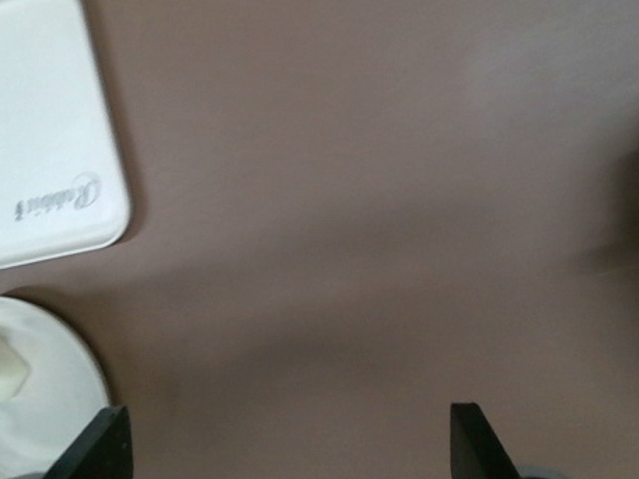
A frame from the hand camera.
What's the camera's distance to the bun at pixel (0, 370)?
About 0.467 m from the camera.
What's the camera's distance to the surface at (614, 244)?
About 0.354 m from the camera.
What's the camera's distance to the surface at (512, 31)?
About 0.345 m from the camera.
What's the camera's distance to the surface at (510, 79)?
About 0.351 m from the camera.
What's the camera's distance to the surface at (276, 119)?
About 0.392 m from the camera.
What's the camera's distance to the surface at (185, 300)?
About 0.435 m from the camera.
